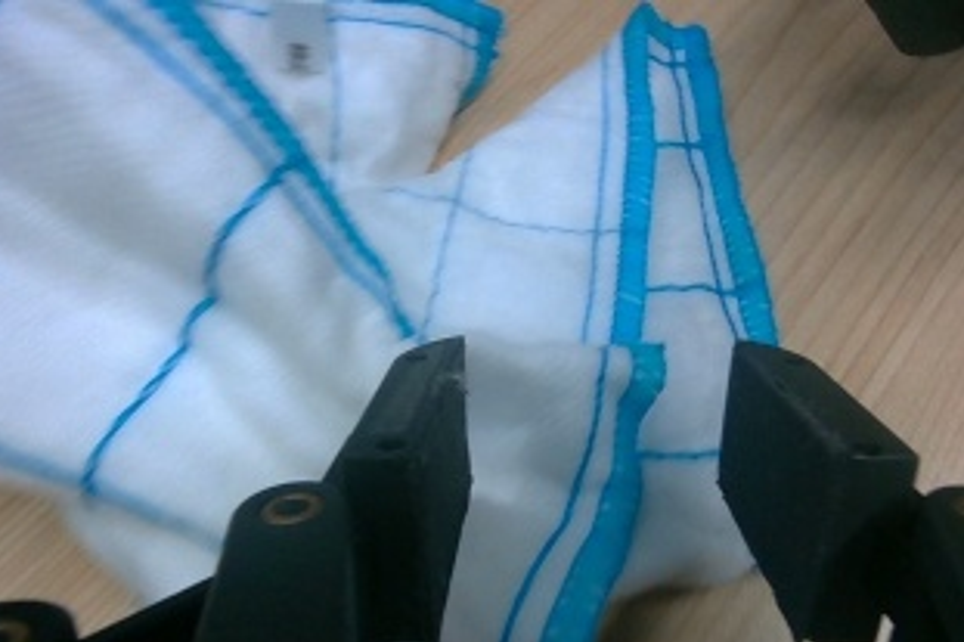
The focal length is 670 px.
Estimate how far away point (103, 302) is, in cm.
13.4
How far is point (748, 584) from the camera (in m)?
0.12
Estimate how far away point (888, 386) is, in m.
0.14
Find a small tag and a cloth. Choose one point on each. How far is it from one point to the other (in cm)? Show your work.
Small tag: at (302, 32), depth ≈ 15.9 cm
Cloth: at (187, 240), depth ≈ 13.9 cm
Difference in the image plane ≈ 5.6 cm
Depth difference = 15.9 - 13.9 = 2.0 cm
Distance = sqrt(difference in the image plane^2 + depth difference^2) = sqrt(5.6^2 + 2.0^2) = 5.9 cm
